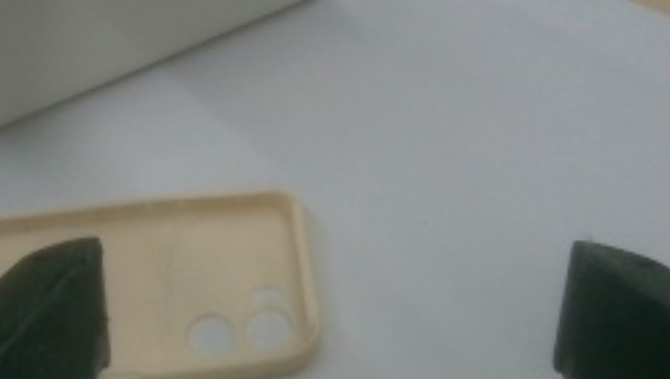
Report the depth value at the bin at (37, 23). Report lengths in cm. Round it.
Roughly 27 cm.

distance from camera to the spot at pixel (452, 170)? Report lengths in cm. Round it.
Estimated at 27 cm.

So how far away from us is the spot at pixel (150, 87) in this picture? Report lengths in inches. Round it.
The depth is 12 in.

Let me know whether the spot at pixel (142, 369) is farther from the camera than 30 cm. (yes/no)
No.

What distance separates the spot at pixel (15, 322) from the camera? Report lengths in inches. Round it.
Roughly 3 in.

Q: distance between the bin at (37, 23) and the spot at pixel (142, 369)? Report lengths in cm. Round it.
Roughly 17 cm in a straight line.

